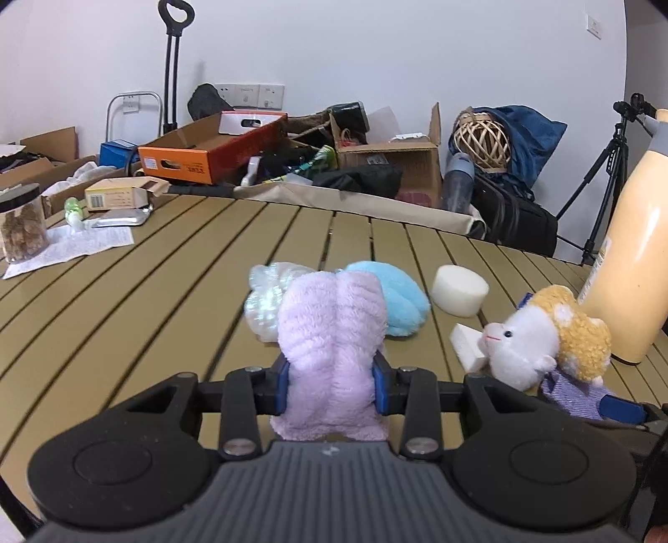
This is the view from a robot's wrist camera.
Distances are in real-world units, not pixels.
measured distance the spot at (485, 252) to the spot at (393, 31): 0.83 m
additional distance the spot at (532, 59) beyond the spot at (198, 232): 0.34 m
the spot at (101, 206)-to-spot at (485, 41) depth gap: 0.32 m
measured depth of the spot at (190, 126): 0.71 m
the spot at (485, 252) camera range: 0.47 m
measured distance the spot at (532, 59) to the spot at (190, 126): 1.18 m
